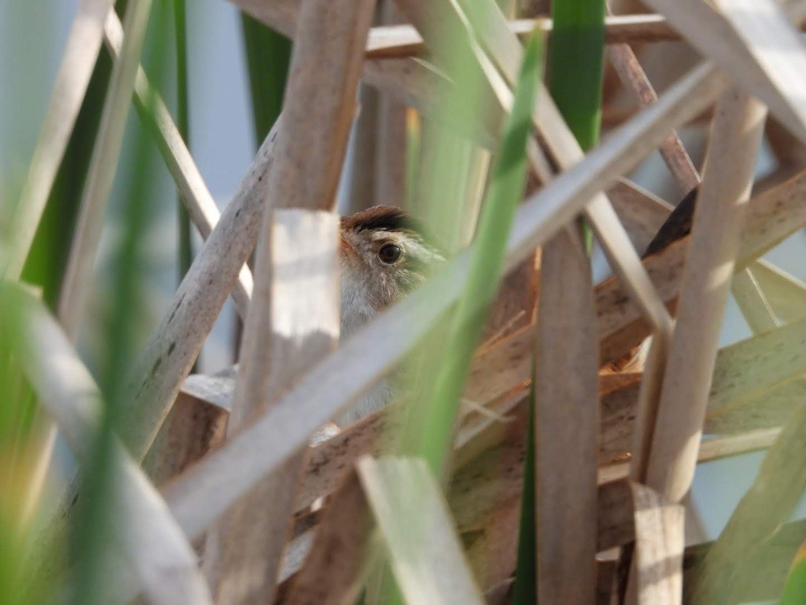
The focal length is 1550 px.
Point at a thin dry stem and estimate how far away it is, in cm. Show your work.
Position in the image: (704, 295)
Edges: (665, 495), (743, 95)
Size in pixels = sqrt((743 - 665)^2 + (495 - 95)^2) = 408 px
Real size ≈ 9.8 cm
Depth = focal length * real size / size in pixels = 1550 * 9.8 / 408 = 37.2 cm
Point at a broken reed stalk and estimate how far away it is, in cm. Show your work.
Position in the image: (396, 323)
Edges: (174, 513), (714, 73)
Size in pixels = sqrt((714 - 174)^2 + (513 - 73)^2) = 697 px
Real size ≈ 14.1 cm
Depth = focal length * real size / size in pixels = 1550 * 14.1 / 697 = 31.4 cm
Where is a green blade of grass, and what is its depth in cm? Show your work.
Position in the image: (481, 267)
Edges: (432, 470), (539, 37)
Size in pixels = sqrt((539 - 432)^2 + (470 - 37)^2) = 446 px
Real size ≈ 8.5 cm
Depth = focal length * real size / size in pixels = 1550 * 8.5 / 446 = 29.5 cm
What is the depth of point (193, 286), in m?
0.417
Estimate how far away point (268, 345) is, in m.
0.332
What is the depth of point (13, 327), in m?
0.258
